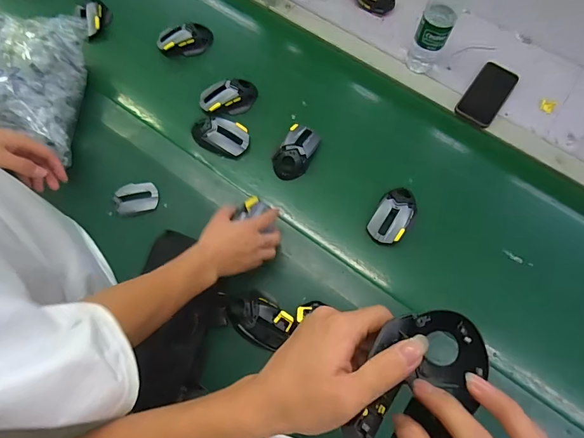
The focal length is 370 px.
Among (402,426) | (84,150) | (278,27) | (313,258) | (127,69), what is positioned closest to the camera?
(402,426)

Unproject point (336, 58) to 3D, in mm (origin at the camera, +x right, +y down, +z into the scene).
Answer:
(92, -335, 770)

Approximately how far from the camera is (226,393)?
28.0cm

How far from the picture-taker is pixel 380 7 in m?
0.838

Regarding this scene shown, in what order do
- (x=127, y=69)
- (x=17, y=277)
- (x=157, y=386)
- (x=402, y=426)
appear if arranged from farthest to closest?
(x=127, y=69) → (x=157, y=386) → (x=17, y=277) → (x=402, y=426)

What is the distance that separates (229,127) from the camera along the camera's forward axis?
0.707 metres

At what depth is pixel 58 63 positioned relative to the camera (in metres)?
0.692

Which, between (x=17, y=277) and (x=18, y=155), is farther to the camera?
(x=18, y=155)

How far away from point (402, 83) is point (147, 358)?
0.702m

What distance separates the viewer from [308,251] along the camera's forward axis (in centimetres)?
65.3

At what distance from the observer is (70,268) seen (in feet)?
1.584

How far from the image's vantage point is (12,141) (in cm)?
51.5

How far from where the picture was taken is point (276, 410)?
248 mm

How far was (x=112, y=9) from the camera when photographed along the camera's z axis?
85.6cm

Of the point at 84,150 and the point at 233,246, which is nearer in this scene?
the point at 233,246

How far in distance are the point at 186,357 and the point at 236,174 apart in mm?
338

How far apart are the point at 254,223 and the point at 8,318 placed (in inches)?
13.89

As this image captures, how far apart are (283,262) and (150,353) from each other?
0.824ft

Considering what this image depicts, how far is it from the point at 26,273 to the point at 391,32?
2.712 ft

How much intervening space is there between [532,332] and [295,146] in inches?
33.27

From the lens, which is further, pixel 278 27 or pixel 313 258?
pixel 278 27

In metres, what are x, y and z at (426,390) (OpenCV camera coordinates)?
(0.088, 0.112, 0.243)

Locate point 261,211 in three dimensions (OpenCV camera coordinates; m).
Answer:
(-0.050, -0.013, 0.605)
